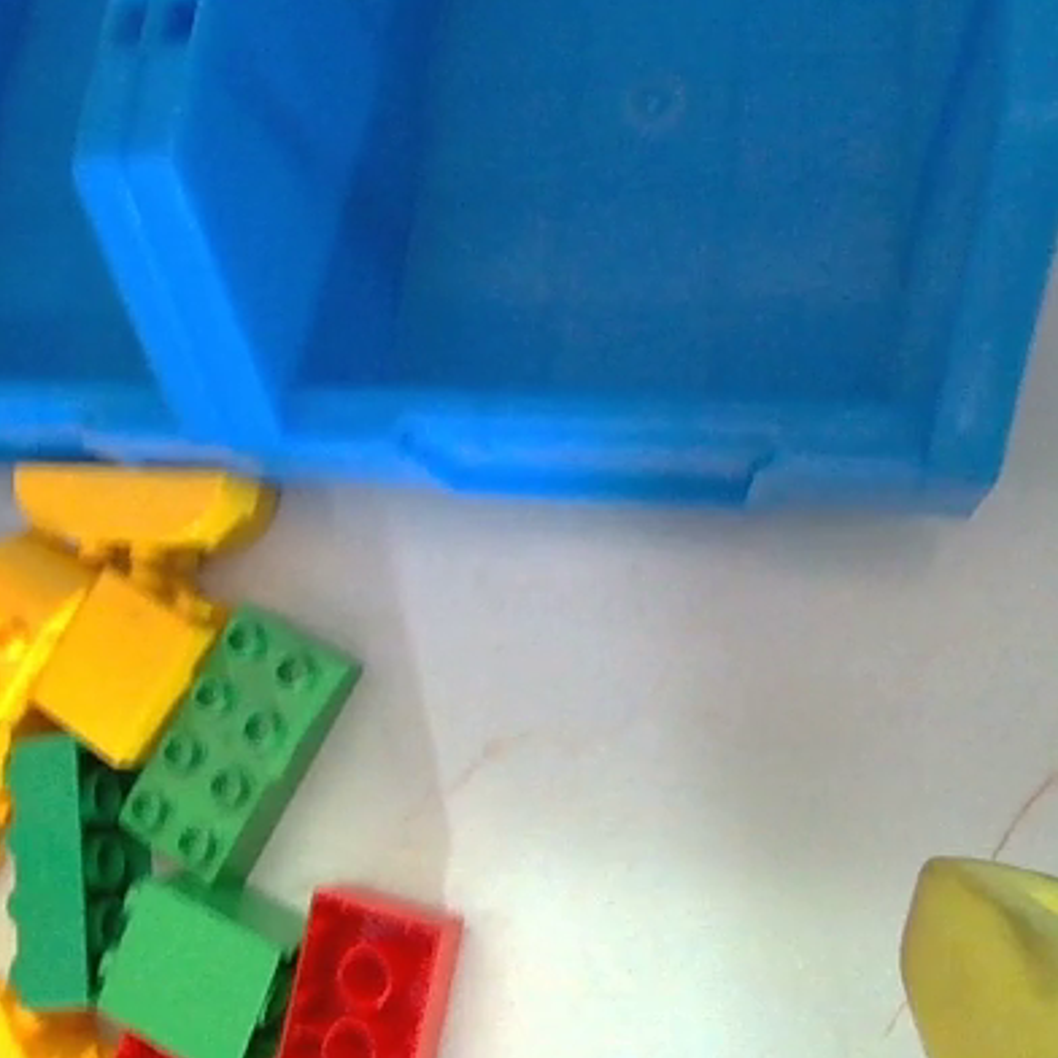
Held up as a printed transparency and seen from its reverse side, which side of the red lego at 363,1024 would the smooth-faced green block at 201,964 be on, right or left?
right
Which arrow key, left or right, moves a cursor on this image from the smooth-faced green block at 201,964 toward the red lego at 363,1024?
right
